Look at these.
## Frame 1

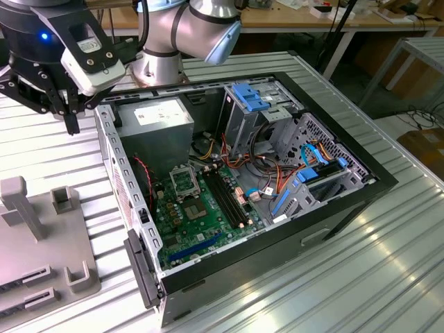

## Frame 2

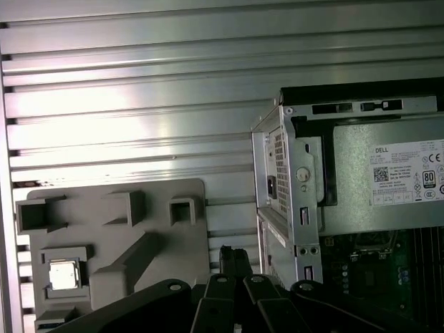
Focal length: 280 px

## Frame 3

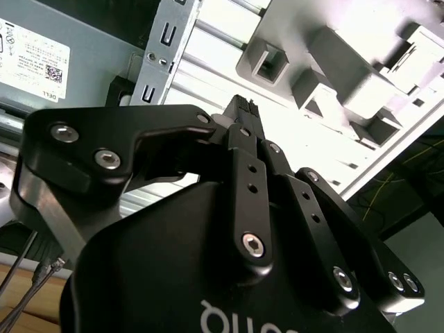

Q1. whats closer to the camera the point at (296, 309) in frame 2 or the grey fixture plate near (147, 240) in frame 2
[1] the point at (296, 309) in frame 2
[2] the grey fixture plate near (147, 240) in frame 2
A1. 1

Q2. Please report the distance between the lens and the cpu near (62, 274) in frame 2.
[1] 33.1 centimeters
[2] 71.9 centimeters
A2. 1

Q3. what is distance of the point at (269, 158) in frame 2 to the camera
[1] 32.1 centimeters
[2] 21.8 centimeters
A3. 1

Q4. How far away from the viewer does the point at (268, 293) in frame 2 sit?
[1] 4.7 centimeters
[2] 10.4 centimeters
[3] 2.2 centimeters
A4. 2

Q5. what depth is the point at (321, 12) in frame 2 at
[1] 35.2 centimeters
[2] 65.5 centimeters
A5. 1

